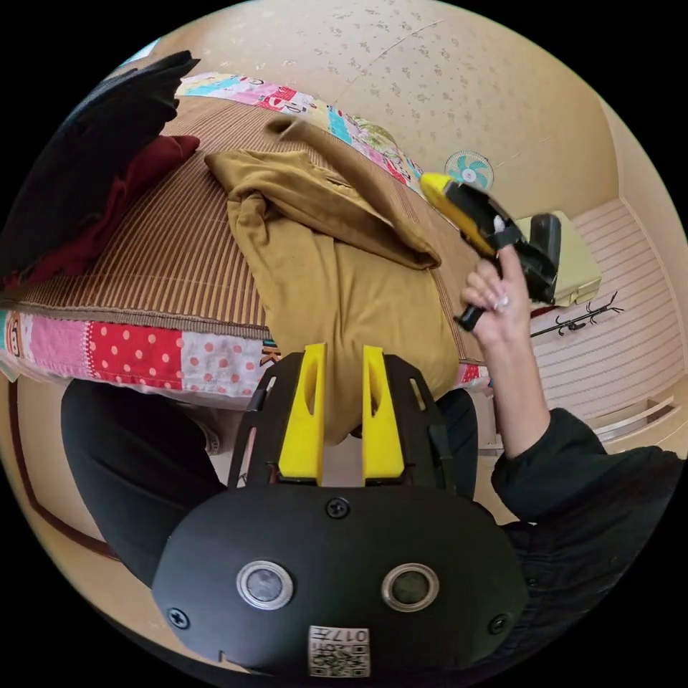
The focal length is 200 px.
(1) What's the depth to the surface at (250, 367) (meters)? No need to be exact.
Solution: Its depth is about 0.19 meters.
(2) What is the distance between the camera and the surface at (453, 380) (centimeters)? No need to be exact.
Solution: The camera is 40 centimeters from the surface at (453, 380).
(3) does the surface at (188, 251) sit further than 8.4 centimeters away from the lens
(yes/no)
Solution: yes
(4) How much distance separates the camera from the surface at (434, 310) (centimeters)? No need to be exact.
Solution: 40 centimeters from the camera.
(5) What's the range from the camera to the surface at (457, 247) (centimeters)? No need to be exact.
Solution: 78 centimeters from the camera.
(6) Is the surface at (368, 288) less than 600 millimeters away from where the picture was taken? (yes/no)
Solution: yes
